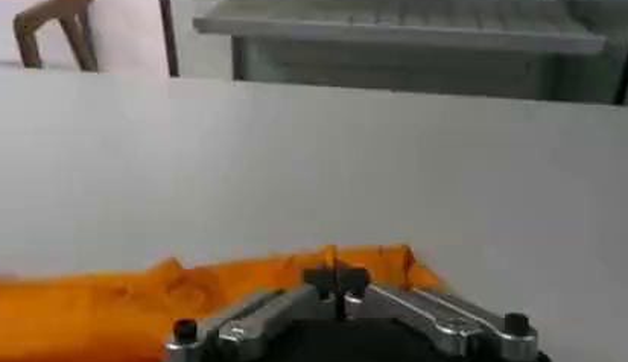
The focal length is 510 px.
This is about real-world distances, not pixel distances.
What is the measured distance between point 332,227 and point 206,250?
0.09 m

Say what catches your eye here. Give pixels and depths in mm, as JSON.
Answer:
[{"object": "cloth", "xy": [12, 320], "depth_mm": 266}]

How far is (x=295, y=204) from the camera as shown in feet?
1.25

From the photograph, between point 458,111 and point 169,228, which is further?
point 458,111

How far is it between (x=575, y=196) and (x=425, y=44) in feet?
2.52

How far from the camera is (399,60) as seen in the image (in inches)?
56.78

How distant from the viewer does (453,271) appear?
315mm

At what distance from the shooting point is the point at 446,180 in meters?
0.41

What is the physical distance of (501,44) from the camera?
106.0 cm

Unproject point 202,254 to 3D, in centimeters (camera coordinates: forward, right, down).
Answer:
(32.9, -7.2, 4.8)

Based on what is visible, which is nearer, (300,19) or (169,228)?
(169,228)

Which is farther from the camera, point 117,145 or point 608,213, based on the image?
point 117,145

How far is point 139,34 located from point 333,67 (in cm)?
81.6

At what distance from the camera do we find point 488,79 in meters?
1.42

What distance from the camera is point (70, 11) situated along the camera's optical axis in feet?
4.68

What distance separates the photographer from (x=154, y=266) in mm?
298

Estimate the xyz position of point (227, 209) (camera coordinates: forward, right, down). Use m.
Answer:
(0.375, -0.064, 0.021)

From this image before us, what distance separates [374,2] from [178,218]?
42.13 inches
